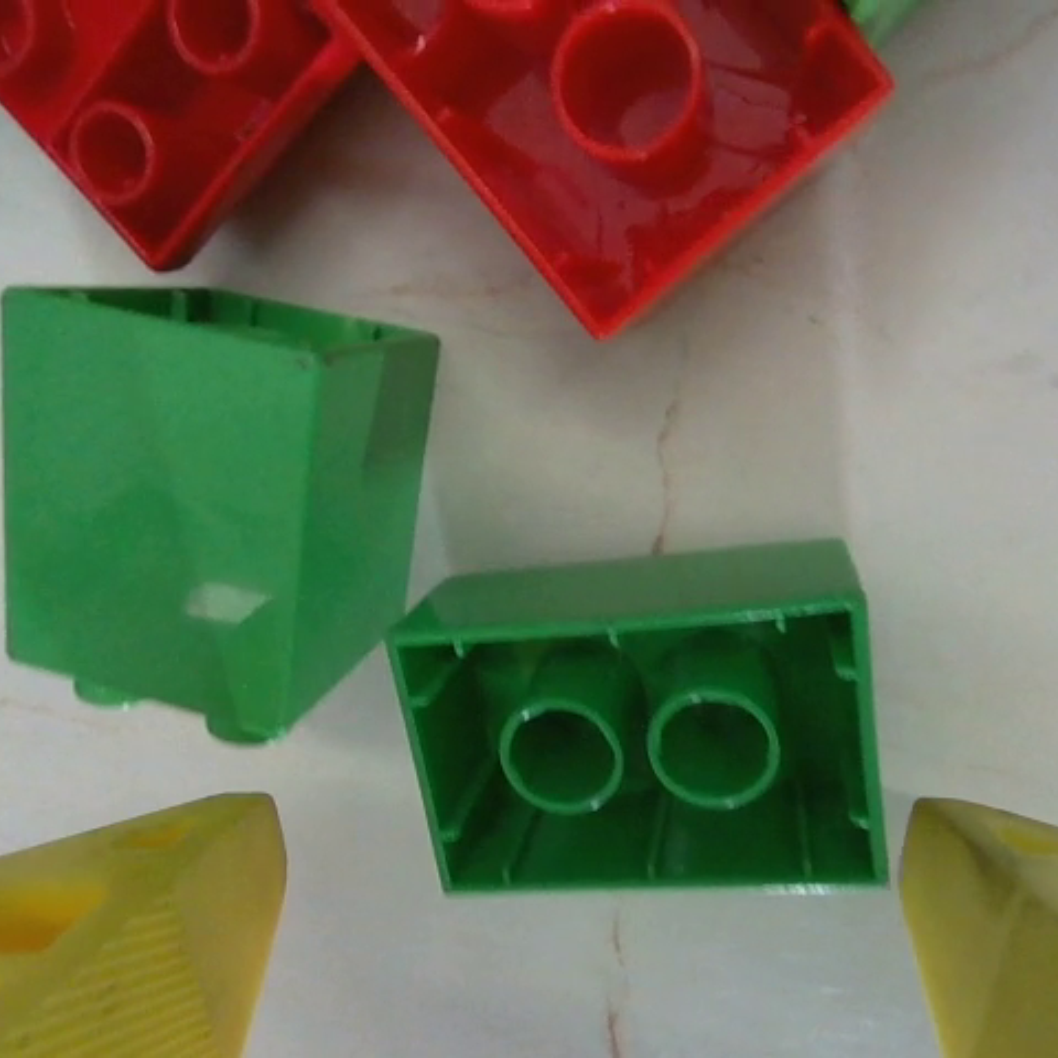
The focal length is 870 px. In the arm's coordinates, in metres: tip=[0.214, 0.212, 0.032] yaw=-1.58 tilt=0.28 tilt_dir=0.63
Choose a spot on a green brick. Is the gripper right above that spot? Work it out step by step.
Green brick: pixel (638, 721)
Spot straight below the gripper: (594, 838)
Offset right in the picture ≈ 0.004 m
Offset up in the picture ≈ 0.011 m
Picture right, in the arm's axes = (cos(yaw), sin(yaw)) = (cos(-1.58), sin(-1.58)) = (-0.009, -1.000)
Picture up, in the arm's axes = (-sin(yaw), cos(yaw)) = (1.000, -0.009)
Move = offset right × picture right + offset up × picture up = 0.004 × (-0.009, -1.000) + 0.011 × (1.000, -0.009) = (0.011, -0.004) m
New position = tip + move = (0.214, 0.212) + (0.011, -0.004) = (0.225, 0.208) m
Distance to move = √(0.011² + (-0.004)²) = 0.012 m
Lined up (within 0.02 m)? 0.012 < 0.02, so yes
